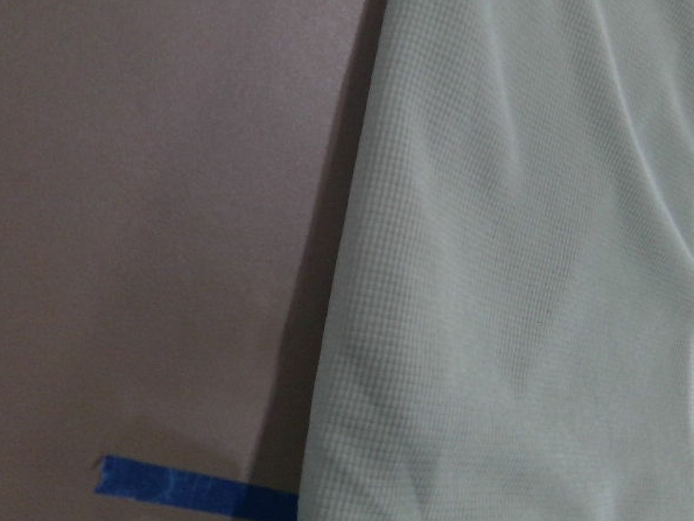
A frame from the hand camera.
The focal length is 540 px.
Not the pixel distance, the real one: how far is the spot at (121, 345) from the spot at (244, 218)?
Roughly 48 millimeters
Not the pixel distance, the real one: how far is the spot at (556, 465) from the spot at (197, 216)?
Roughly 174 millimeters
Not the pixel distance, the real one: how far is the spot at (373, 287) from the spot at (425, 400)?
Roughly 41 millimeters
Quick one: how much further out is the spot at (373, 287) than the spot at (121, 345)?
Roughly 22 millimeters
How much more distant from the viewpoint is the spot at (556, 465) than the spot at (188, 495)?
Roughly 68 millimeters
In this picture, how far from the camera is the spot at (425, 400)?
Roughly 172 millimeters
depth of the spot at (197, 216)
Roughly 150 millimeters
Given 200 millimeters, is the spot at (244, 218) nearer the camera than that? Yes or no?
Yes
